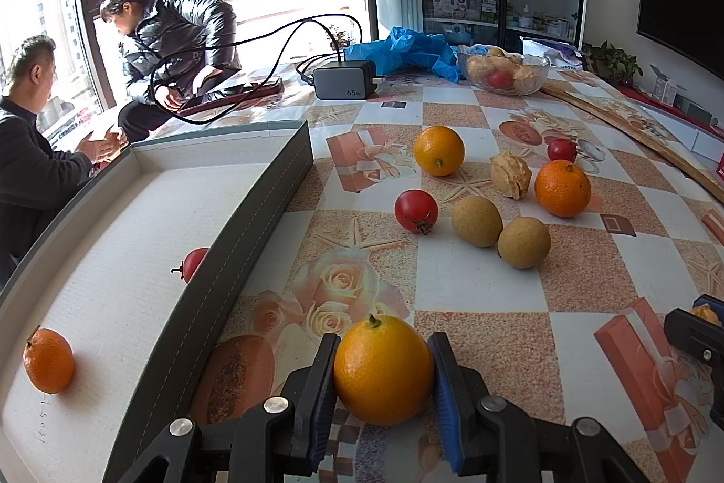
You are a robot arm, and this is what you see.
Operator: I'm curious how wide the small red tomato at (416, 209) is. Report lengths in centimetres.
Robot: 2.4 centimeters.
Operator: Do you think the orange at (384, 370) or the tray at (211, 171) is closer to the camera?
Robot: The orange.
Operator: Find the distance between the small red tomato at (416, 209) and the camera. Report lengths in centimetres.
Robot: 16.5 centimeters.
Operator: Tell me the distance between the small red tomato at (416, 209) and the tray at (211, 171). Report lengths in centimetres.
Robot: 18.4 centimeters.
